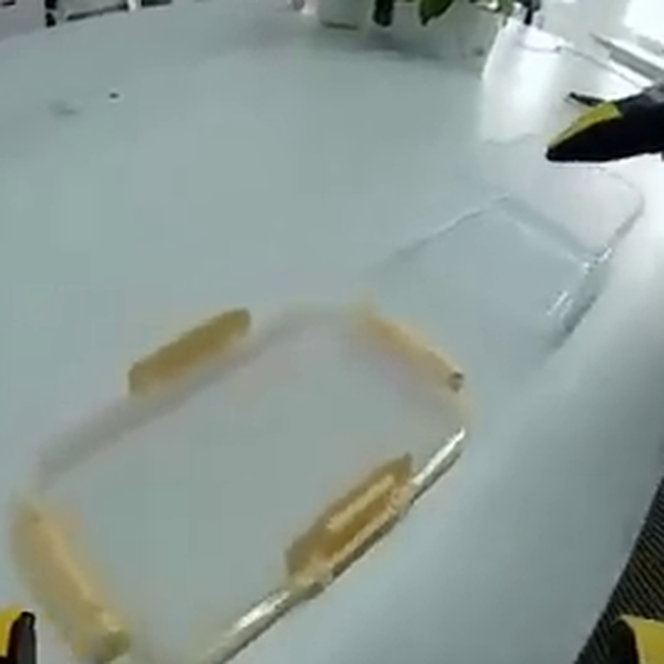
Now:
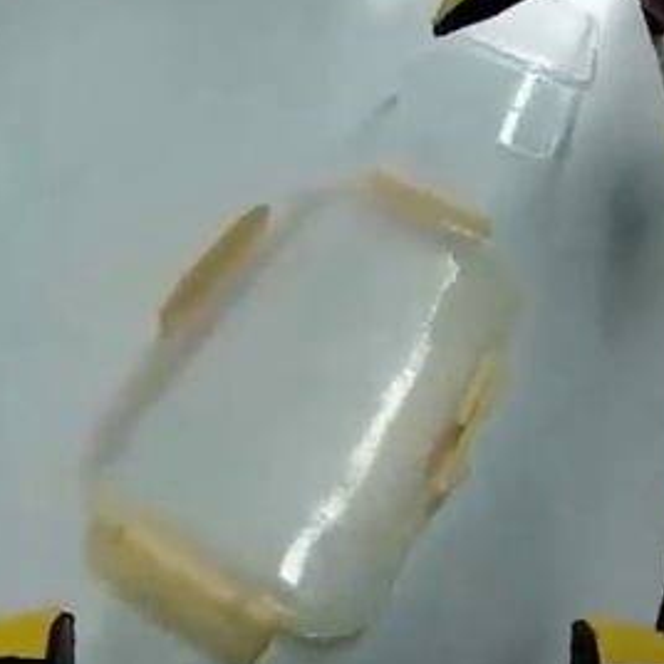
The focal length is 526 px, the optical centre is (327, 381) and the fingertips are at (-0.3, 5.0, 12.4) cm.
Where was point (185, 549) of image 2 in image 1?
[80, 557]
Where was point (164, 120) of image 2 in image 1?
[222, 214]
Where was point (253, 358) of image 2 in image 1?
[200, 434]
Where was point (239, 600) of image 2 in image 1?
[99, 608]
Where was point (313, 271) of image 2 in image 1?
[281, 378]
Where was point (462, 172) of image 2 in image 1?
[453, 323]
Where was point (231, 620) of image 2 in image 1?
[90, 621]
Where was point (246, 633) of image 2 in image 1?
[97, 635]
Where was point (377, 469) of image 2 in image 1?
[263, 552]
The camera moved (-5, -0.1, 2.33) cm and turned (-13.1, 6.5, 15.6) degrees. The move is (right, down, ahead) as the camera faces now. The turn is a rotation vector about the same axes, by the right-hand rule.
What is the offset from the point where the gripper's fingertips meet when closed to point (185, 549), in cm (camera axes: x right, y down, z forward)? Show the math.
In image 1: (80, 557)
Lens distortion: too large to triangulate
Estimated depth ≈ 15.5 cm
Right of the camera ≈ -4.5 cm
Down from the camera ≈ 5.2 cm
From the fingertips = (right, down, depth) − fingertips = (-4.5, 5.2, 15.5) − (-0.3, 5.0, 12.4) = (-4.2, 0.2, 3.1) cm
Would the fingertips close on that exact spot? no
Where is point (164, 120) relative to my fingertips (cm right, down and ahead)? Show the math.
In image 1: (222, 214)
Lens distortion: too large to triangulate
Estimated depth ≈ 26.3 cm
Right of the camera ≈ -9.3 cm
Down from the camera ≈ -14.9 cm
From the fingertips = (right, down, depth) − fingertips = (-9.3, -14.9, 26.3) − (-0.3, 5.0, 12.4) = (-9.0, -19.9, 13.9) cm
Would the fingertips close on that exact spot? no
